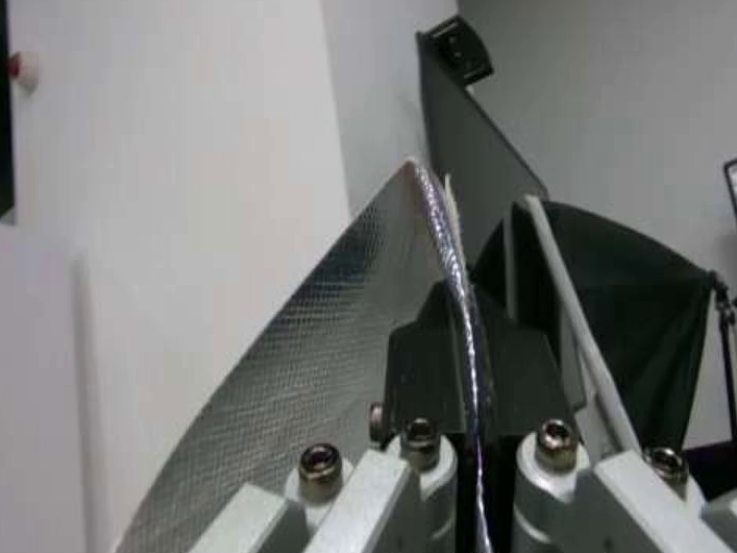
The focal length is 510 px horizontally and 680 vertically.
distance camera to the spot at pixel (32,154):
1811 mm
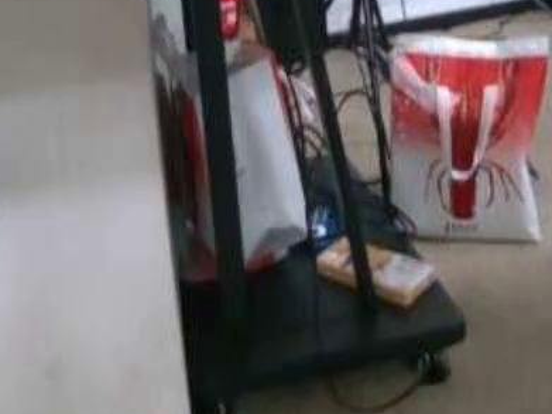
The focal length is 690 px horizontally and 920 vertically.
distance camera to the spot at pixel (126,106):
840 mm
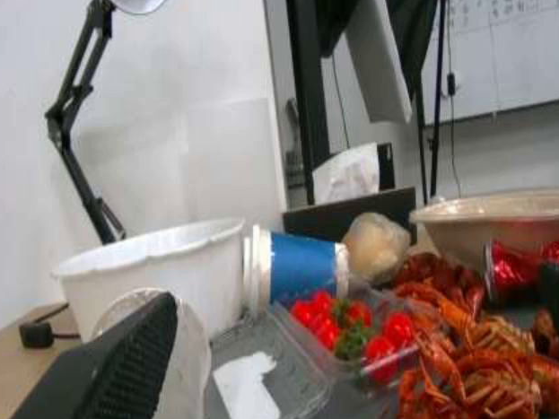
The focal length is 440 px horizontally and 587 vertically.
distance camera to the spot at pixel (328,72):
2782 mm
